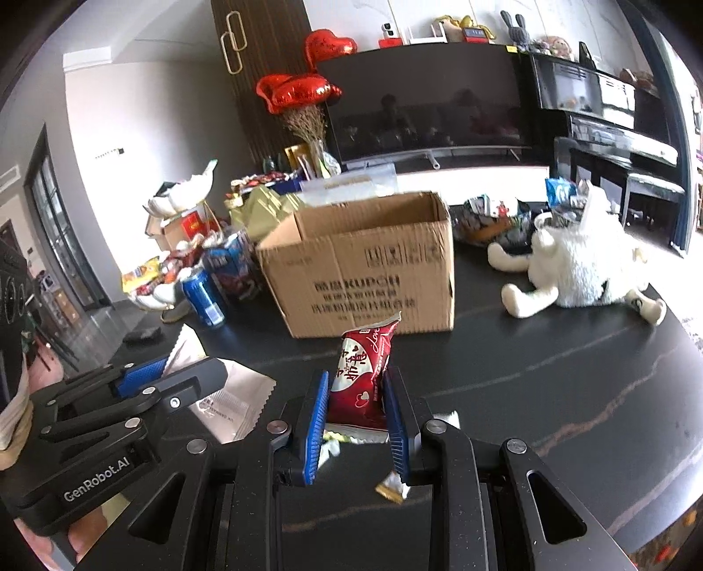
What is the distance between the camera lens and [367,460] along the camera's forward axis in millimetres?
235

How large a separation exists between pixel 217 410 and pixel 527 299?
1.198 feet

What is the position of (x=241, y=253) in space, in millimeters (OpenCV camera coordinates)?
(-218, -93, 478)

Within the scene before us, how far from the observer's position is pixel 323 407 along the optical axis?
100mm

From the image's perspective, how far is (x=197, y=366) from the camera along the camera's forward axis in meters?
0.12

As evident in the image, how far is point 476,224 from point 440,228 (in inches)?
10.49

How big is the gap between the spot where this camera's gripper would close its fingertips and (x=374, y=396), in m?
0.02

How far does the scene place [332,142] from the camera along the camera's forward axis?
144.6 cm

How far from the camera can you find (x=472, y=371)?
0.946ft

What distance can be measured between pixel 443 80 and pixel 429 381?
5.405 feet

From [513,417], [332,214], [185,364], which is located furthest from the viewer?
[332,214]

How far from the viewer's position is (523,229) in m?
0.44

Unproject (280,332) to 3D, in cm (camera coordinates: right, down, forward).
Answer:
(-12.2, 4.9, 42.3)

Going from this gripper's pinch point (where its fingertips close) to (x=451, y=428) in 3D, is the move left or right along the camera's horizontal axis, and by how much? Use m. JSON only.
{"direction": "right", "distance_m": 0.030}

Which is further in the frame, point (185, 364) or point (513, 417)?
point (513, 417)

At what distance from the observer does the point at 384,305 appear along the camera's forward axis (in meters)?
0.33

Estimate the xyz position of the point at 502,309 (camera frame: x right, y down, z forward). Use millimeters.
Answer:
(213, 11, 352)

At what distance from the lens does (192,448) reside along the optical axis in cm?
6.1

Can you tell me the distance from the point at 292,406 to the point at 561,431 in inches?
10.70

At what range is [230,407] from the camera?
130 millimetres

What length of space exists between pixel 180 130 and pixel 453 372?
128.96 inches

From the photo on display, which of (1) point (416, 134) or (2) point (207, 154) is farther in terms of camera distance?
(2) point (207, 154)

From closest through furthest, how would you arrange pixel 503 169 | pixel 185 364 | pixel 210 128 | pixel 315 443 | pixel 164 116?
pixel 315 443 < pixel 185 364 < pixel 503 169 < pixel 164 116 < pixel 210 128

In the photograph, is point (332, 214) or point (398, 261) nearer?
point (398, 261)

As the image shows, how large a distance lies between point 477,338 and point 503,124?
161.2 cm

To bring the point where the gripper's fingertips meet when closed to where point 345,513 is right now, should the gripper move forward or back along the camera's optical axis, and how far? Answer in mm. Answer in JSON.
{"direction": "forward", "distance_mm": 64}

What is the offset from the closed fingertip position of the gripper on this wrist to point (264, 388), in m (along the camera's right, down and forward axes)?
(-0.052, 0.011, 0.010)
